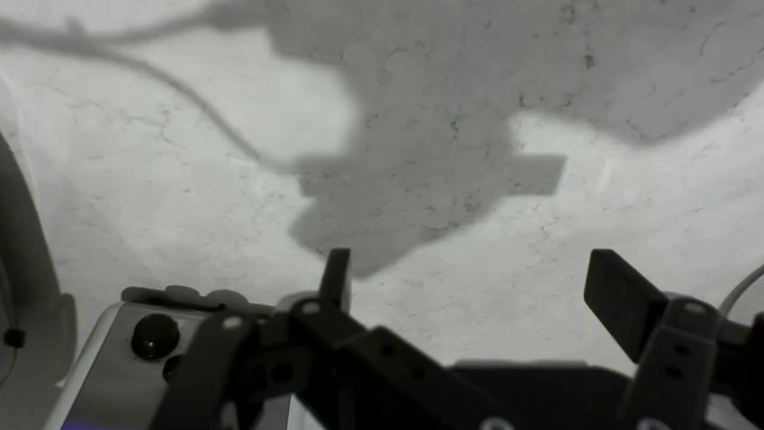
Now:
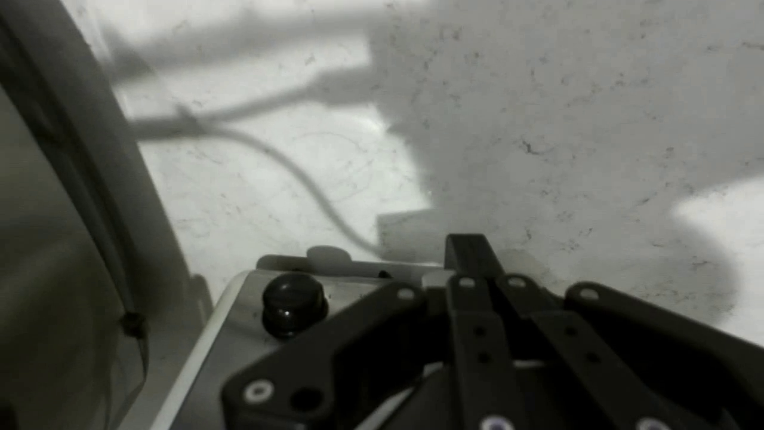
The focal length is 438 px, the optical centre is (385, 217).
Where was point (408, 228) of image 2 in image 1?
[242, 282]
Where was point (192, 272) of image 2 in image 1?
[62, 289]
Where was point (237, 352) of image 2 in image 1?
[111, 367]
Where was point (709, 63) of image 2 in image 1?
[408, 230]
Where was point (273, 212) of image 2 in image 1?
[143, 263]
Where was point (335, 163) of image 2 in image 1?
[194, 242]
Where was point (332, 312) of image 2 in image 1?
[181, 339]
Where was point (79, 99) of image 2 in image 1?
out of view
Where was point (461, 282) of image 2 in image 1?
on the gripper
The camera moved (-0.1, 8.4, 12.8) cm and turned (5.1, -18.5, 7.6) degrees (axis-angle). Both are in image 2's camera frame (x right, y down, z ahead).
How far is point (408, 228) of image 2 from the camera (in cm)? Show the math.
Same point in image 1: (242, 282)
Lens distortion: small
Corrected for the turn = (242, 282) rotated by (-5.1, 18.5, -7.6) degrees = (399, 327)
Parallax in y = 327 - 228 = 99 px
Pixels from centre = 327 - 217 = 110 px
Depth = (focal length * move down - pixels from centre * move ahead) / parallax = (438 * 8.4 - 110 * 12.8) / 99 = (3679.2 - 1408) / 99 = 2271.2 / 99 = 22.9 cm
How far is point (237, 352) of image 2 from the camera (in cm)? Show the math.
Same point in image 1: (111, 367)
Lens distortion: small
Corrected for the turn = (111, 367) rotated by (-5.1, 18.5, -7.6) degrees = (295, 414)
Parallax in y = 414 - 352 = 62 px
Pixels from centre = 414 - 217 = 197 px
Depth = (focal length * move down - pixels from centre * move ahead) / parallax = (438 * 8.4 - 197 * 12.8) / 62 = (3679.2 - 2521.6) / 62 = 1157.6 / 62 = 18.7 cm
